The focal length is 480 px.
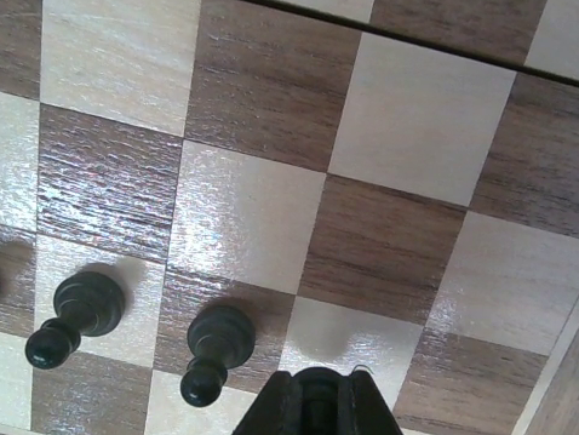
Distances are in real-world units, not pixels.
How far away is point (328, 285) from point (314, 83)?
0.145 feet

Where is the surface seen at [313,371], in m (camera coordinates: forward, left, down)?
(0.097, -0.005, 0.032)

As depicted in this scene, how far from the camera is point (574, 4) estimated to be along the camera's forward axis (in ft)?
0.276

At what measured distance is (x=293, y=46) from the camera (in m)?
0.092

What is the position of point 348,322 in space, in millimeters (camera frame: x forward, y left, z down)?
(110, -14, 25)

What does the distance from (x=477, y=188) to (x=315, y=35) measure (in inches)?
1.76

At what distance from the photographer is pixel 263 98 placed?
9.6 centimetres

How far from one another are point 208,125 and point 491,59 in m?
0.057

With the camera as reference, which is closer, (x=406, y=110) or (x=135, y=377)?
(x=406, y=110)

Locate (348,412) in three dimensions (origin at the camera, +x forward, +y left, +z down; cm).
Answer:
(7.3, -0.9, 3.0)

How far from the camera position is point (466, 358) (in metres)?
0.109

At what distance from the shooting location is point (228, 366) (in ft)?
0.345

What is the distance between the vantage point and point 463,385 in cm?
11.2

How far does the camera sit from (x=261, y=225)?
0.343 ft

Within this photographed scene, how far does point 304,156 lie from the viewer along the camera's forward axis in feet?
0.324

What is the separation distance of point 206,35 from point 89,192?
43 millimetres

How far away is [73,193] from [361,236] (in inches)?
2.52

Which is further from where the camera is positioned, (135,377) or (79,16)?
(135,377)

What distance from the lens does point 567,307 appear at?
0.102 metres

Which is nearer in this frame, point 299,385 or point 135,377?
point 299,385

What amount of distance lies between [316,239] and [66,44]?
64mm
